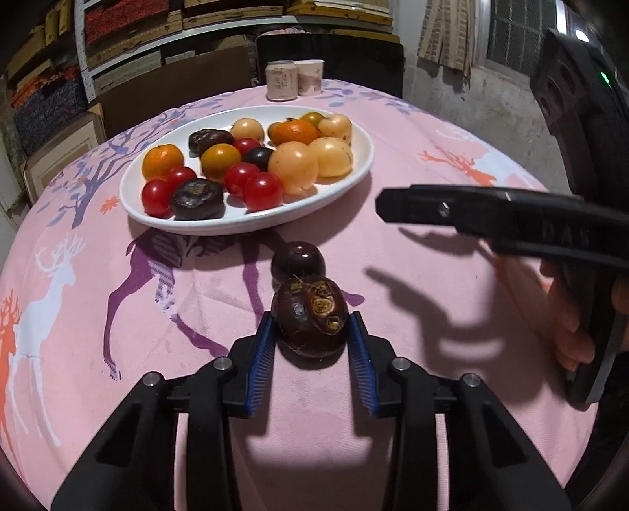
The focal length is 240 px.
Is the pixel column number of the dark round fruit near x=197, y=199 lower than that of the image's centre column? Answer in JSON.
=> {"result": "yes"}
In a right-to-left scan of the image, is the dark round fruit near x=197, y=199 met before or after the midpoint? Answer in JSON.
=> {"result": "after"}
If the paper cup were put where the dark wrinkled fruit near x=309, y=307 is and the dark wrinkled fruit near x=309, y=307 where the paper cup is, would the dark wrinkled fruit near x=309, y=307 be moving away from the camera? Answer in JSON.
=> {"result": "yes"}
